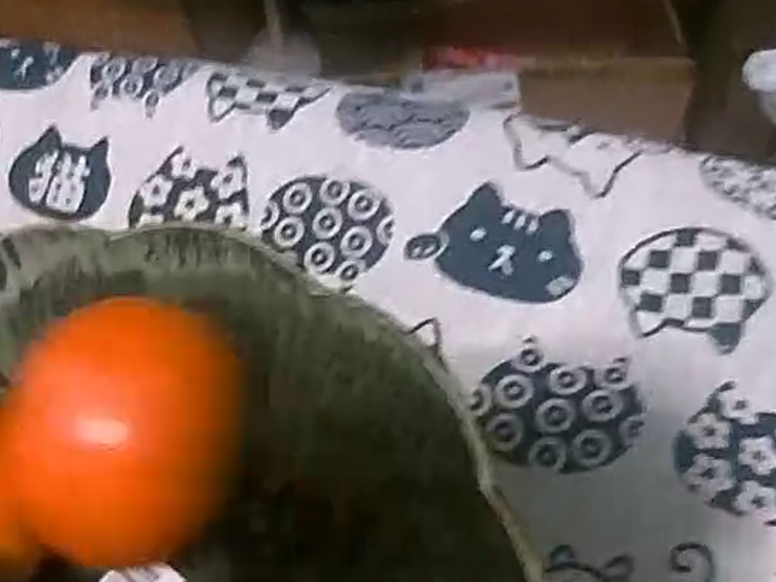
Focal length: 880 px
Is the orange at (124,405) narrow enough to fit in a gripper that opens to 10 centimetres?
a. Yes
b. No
a.

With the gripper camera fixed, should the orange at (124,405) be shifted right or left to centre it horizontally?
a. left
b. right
b.

